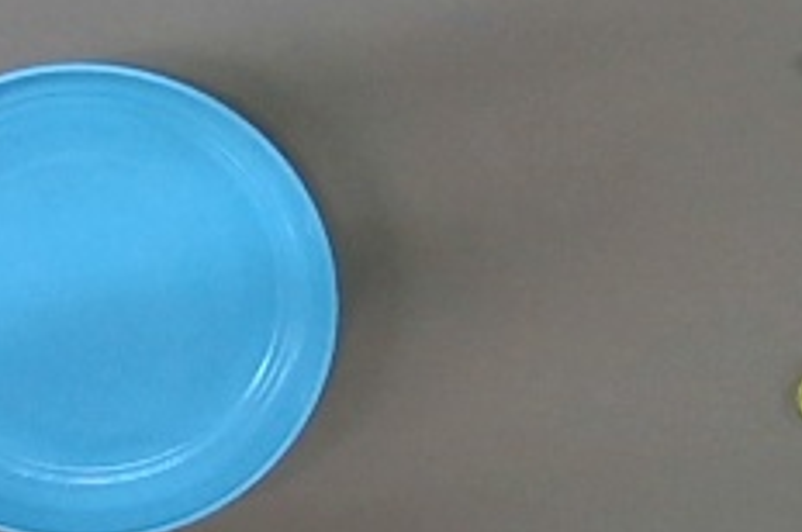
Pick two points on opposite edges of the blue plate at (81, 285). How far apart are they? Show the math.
Actual size: about 19.5 cm
Edge pixels: (8, 528), (159, 76)
Apparent size = sqrt((159 - 8)^2 + (528 - 76)^2) = 477 px
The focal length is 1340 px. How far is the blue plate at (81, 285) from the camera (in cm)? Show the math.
Distance = focal length * actual size / apparent size = 1340 * 19.5 / 477 = 54.8 cm
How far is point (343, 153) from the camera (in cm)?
53.4
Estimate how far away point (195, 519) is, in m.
0.57
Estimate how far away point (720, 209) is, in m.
0.55
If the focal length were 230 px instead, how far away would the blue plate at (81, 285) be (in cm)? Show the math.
Distance = focal length * actual size / apparent size = 230 * 19.5 / 477 = 9.4 cm
